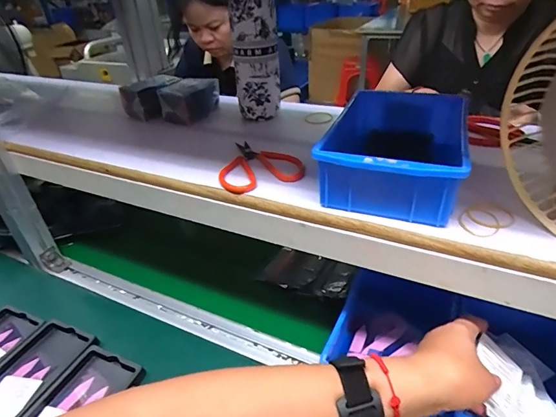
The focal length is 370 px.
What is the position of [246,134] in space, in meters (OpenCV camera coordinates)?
(-0.048, -0.115, 0.576)

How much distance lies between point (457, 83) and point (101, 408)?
36.28 inches

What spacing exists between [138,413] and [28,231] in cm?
49.1

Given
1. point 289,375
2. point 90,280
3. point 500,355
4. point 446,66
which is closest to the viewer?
point 289,375

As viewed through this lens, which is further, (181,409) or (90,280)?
(90,280)

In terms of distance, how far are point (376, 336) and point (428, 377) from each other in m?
0.198

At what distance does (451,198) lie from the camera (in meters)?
0.318

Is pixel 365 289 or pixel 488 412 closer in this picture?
pixel 488 412

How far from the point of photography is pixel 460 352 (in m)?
0.317

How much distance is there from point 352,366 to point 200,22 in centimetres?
91.3

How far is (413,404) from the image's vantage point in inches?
11.41

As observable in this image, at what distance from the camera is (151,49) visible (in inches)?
29.76

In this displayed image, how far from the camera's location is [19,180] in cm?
56.4

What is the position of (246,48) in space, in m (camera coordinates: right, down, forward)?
(-0.043, -0.219, 0.506)

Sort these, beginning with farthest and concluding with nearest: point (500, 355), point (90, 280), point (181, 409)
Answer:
point (90, 280)
point (500, 355)
point (181, 409)

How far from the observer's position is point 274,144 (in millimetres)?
620

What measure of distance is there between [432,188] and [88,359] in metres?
0.472

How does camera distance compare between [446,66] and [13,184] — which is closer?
[13,184]

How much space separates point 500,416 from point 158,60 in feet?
2.722

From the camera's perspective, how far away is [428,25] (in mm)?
894

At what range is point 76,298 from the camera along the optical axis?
624 millimetres

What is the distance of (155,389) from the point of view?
0.918 feet

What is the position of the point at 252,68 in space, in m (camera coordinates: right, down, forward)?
(-0.035, -0.195, 0.517)
